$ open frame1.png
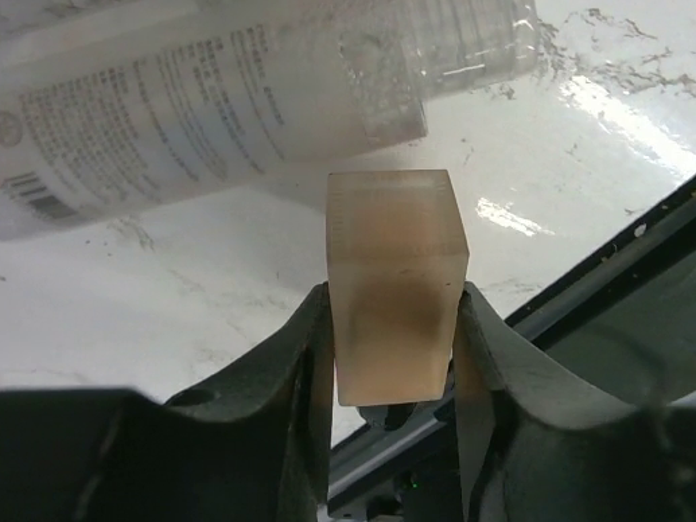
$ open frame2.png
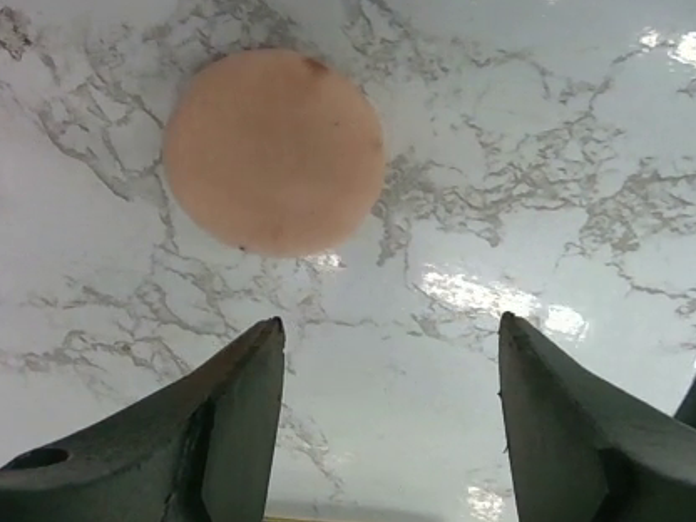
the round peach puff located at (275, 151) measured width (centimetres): 5.9
